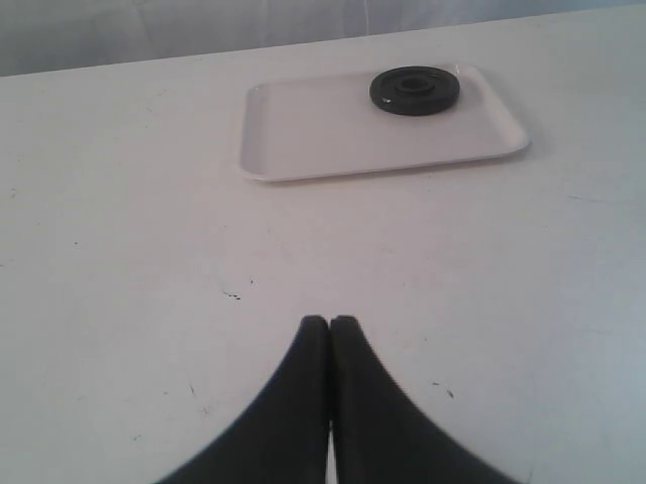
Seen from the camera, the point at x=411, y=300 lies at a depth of 31.9 cm.
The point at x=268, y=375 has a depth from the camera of 28.6 cm.
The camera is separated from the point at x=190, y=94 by 57.9 cm.
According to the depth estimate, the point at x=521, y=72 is 55.6 cm from the camera.
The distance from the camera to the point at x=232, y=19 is 68.3 cm.
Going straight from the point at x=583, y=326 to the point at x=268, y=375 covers 18.7 cm.
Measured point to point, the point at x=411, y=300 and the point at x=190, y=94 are 38.8 cm apart.
